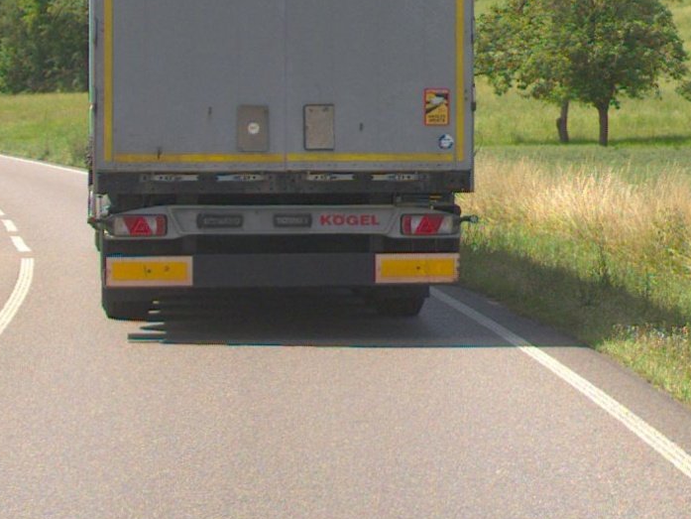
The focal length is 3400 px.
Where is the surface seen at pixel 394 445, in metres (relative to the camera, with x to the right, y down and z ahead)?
(0.23, 0.85, 15.77)

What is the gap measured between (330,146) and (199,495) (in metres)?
8.47

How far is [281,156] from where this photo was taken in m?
22.1

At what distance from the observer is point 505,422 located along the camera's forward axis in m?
17.0

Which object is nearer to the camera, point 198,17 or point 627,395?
point 627,395

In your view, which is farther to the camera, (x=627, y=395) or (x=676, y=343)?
(x=676, y=343)

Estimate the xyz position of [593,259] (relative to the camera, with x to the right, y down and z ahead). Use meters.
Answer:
(2.31, 0.00, 31.74)

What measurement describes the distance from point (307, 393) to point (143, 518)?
18.1ft

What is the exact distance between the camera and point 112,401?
1803cm

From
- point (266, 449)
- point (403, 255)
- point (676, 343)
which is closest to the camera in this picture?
point (266, 449)

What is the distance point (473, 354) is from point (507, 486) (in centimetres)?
773

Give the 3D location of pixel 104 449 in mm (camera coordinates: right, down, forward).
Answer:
(-1107, 861, 15712)

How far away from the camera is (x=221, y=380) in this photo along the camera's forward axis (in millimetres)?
19560

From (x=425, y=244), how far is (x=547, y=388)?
145 inches

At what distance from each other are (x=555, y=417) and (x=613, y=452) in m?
1.94

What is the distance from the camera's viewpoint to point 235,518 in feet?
42.3

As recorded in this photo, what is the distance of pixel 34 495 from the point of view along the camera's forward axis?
44.9 ft

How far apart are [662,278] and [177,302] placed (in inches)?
195

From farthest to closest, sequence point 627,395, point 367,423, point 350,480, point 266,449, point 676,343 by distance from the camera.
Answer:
1. point 676,343
2. point 627,395
3. point 367,423
4. point 266,449
5. point 350,480

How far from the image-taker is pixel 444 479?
14221mm

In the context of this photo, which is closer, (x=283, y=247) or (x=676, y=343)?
(x=676, y=343)

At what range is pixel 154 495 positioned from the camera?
13.8 metres

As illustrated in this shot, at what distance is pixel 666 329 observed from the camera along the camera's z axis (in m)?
22.5
